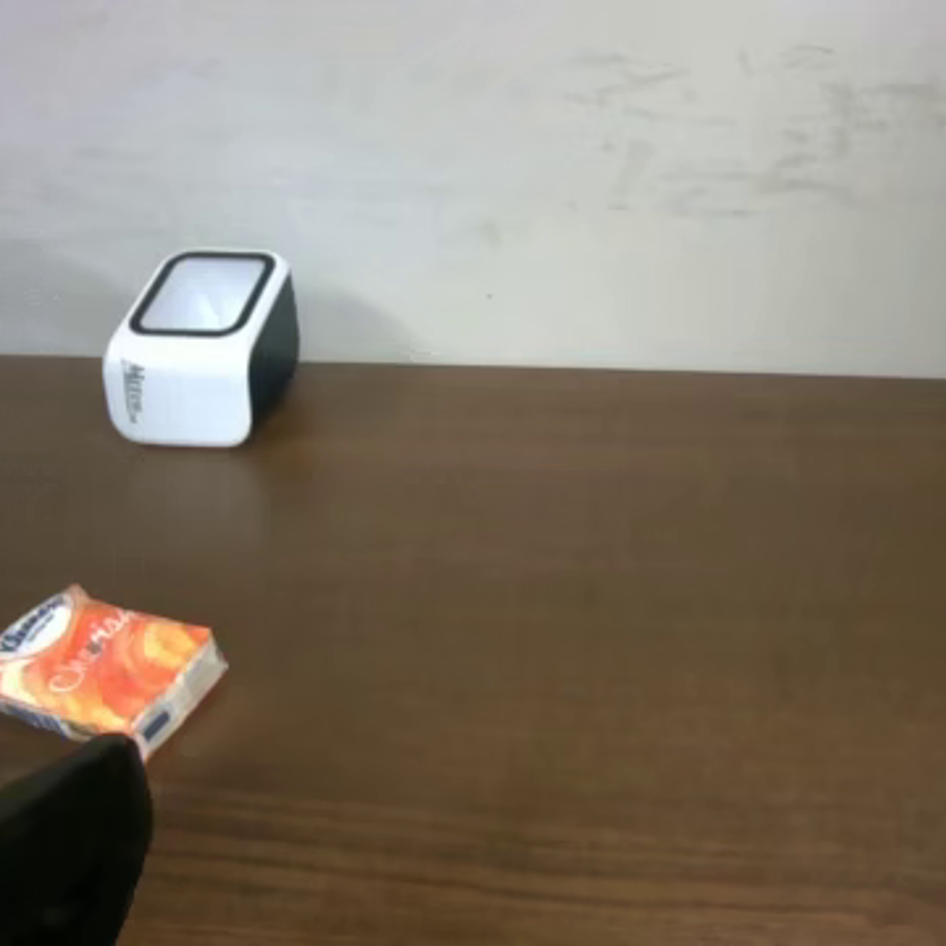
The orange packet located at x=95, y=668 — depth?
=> Approximately 12.2 inches.
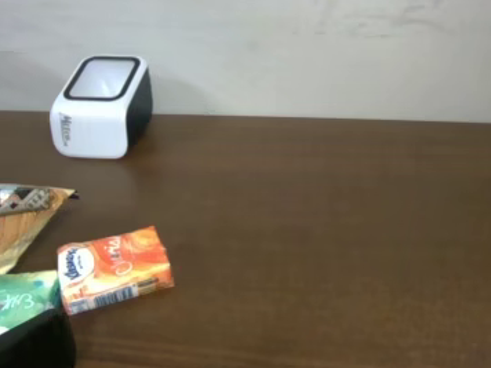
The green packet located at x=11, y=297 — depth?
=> Approximately 11.4 inches.
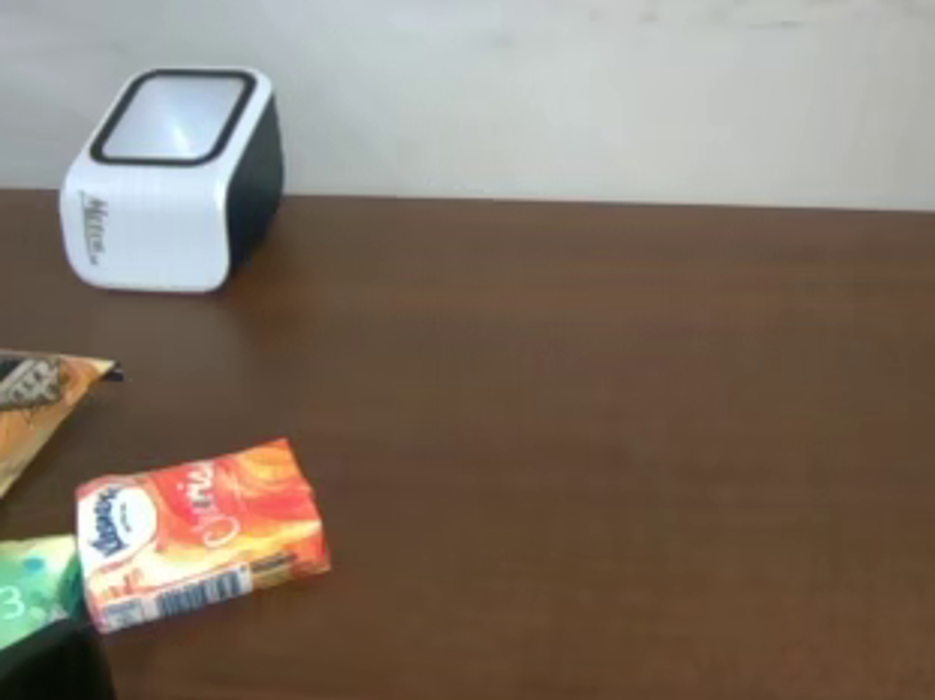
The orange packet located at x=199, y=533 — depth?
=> Approximately 12.6 inches.
